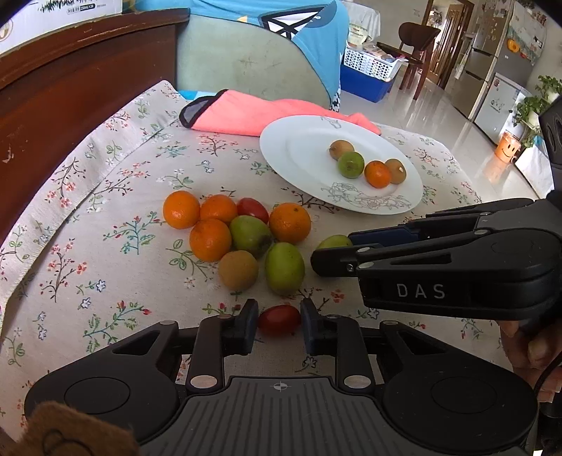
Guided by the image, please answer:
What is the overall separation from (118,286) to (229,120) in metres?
0.243

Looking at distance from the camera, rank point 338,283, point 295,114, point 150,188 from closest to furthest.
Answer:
point 338,283 → point 150,188 → point 295,114

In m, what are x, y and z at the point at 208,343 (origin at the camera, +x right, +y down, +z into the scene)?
(-0.024, 0.034, 0.080)

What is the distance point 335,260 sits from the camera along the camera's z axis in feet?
0.518

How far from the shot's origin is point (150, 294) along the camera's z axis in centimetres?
16.5

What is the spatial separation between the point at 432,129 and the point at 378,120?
1.889 ft

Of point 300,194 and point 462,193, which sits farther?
point 462,193

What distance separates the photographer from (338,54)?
1.227 feet

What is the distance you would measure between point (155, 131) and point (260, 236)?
9.71 inches

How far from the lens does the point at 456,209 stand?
6.03 inches

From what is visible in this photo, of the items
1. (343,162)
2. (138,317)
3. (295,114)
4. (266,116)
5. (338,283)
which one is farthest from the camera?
(295,114)

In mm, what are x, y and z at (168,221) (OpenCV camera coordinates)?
(-90, -17, 194)

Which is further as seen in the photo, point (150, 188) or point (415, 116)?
point (415, 116)

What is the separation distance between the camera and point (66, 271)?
161mm

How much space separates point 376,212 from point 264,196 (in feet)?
0.351

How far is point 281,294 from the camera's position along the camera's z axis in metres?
0.177

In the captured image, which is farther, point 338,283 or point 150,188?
point 150,188

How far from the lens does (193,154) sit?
275 mm

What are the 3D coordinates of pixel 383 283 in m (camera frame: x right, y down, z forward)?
(0.042, 0.017, 0.101)

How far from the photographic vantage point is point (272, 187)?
254 mm

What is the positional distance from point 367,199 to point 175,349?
0.227m

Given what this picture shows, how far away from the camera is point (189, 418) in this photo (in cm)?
4.6

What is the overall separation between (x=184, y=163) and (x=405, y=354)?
0.877 feet
